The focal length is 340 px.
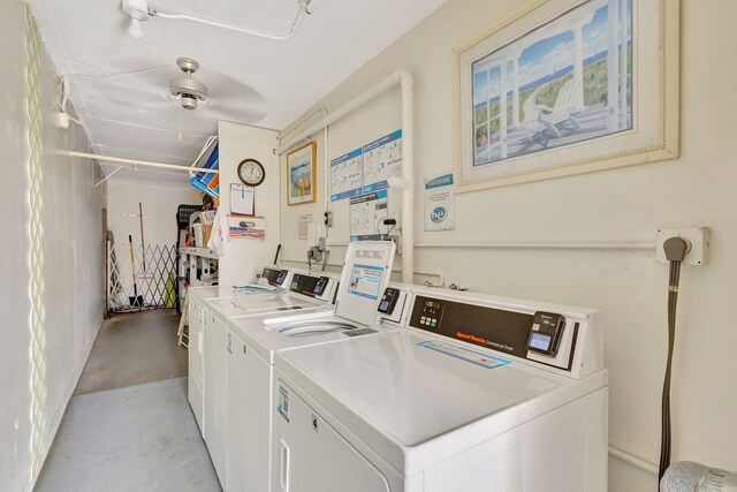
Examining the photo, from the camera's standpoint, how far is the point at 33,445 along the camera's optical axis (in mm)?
1712

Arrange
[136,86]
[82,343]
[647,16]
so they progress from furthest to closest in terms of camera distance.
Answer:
[82,343], [136,86], [647,16]

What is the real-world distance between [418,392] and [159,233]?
705 centimetres

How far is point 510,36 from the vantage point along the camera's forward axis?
135 centimetres

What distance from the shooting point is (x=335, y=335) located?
1336mm

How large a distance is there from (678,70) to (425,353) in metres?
1.08

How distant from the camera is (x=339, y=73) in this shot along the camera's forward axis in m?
2.36

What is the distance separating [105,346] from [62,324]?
1.98 meters

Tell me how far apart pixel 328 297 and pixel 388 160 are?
882 millimetres

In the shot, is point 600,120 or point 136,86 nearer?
point 600,120

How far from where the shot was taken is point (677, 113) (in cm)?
94

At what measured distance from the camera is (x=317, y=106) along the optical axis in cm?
280

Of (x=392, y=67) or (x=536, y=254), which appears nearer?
(x=536, y=254)

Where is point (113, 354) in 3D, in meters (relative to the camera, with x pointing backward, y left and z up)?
(-3.78, 2.85, -1.21)

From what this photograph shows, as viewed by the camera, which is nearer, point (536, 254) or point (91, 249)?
point (536, 254)

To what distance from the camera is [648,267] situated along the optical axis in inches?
39.2

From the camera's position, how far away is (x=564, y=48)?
3.88 ft

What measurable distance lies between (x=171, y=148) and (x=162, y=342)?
241cm

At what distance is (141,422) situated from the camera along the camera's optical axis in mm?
2391

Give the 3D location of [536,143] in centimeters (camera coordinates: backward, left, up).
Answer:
(-128, -64, 39)

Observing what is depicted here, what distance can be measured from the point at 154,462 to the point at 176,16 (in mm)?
2426

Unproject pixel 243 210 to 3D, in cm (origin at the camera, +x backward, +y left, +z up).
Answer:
(-326, 121, 35)

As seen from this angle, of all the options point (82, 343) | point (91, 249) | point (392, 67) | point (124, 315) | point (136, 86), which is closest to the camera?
point (392, 67)
